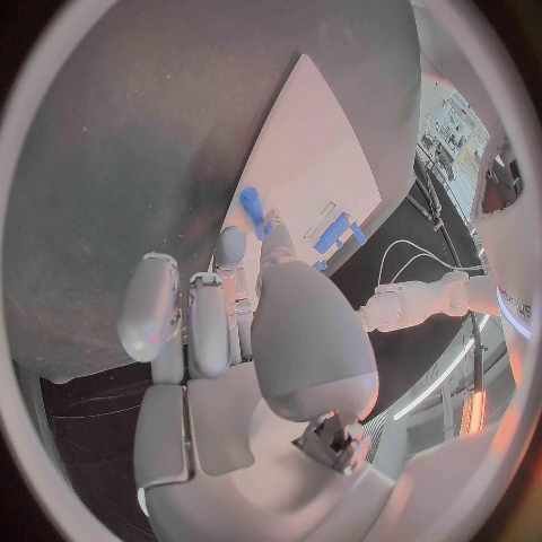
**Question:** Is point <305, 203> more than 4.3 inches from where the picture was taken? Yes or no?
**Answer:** Yes

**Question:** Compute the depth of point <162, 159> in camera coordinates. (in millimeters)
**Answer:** Around 66 millimeters

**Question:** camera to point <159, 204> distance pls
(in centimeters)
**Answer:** Around 8.5 centimeters

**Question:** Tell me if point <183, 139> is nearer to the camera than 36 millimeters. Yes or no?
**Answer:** No

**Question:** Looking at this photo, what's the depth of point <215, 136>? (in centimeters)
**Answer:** Around 7.5 centimeters

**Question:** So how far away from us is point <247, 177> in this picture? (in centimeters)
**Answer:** Around 10.6 centimeters

